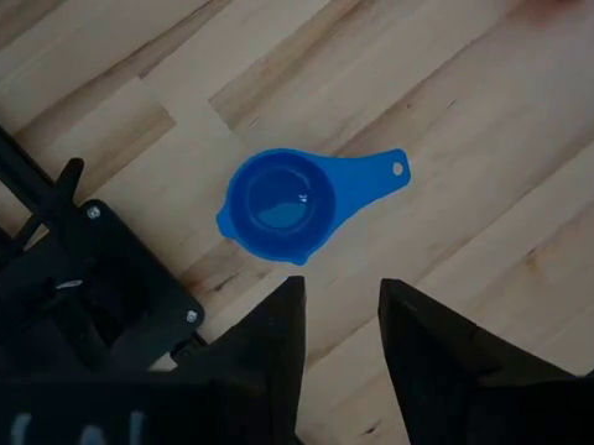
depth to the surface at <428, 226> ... 348 mm
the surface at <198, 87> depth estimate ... 311 mm
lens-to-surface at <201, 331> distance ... 344 mm
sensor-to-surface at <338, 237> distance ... 342 mm
